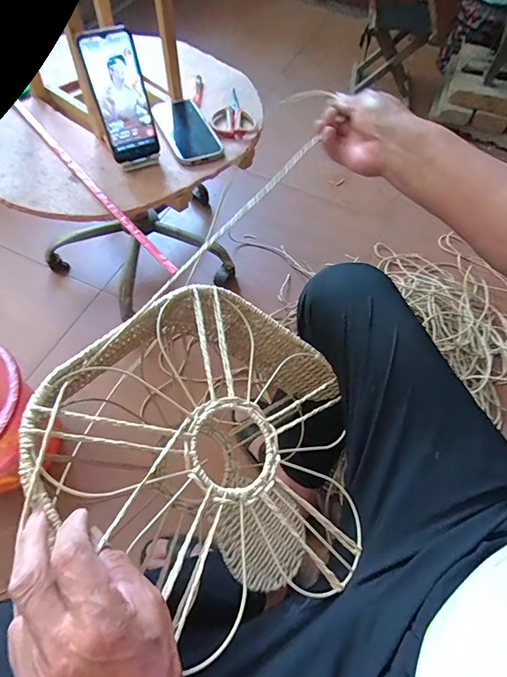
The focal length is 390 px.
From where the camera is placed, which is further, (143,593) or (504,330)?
(504,330)

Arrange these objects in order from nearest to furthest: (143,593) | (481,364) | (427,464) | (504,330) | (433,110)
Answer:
(143,593) < (427,464) < (481,364) < (504,330) < (433,110)

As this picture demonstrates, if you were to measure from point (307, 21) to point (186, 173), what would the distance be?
1153mm

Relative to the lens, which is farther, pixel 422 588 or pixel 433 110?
pixel 433 110

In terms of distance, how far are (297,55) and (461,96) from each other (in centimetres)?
63.0

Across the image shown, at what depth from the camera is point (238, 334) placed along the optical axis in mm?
526

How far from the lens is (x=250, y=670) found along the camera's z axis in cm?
32.2

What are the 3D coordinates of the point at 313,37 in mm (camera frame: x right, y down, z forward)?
(210, -1054, 1373)

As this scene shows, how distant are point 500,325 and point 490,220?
0.742 meters

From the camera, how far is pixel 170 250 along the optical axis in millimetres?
1056

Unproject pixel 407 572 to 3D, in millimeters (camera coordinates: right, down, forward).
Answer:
(147, 223, 372)

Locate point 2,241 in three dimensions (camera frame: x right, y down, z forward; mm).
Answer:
(-688, -264, 1070)

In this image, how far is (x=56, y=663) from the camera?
22.4cm

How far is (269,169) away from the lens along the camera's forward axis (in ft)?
3.917

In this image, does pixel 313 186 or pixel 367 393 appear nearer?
pixel 367 393

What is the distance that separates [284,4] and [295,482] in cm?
165.1

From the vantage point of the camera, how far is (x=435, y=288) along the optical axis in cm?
93.1

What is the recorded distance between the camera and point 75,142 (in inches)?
25.67

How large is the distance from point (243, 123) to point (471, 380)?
71.5 centimetres

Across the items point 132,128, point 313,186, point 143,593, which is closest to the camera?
point 143,593

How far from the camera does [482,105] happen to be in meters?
1.235

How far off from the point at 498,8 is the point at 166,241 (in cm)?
130.1

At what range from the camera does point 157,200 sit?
0.603m
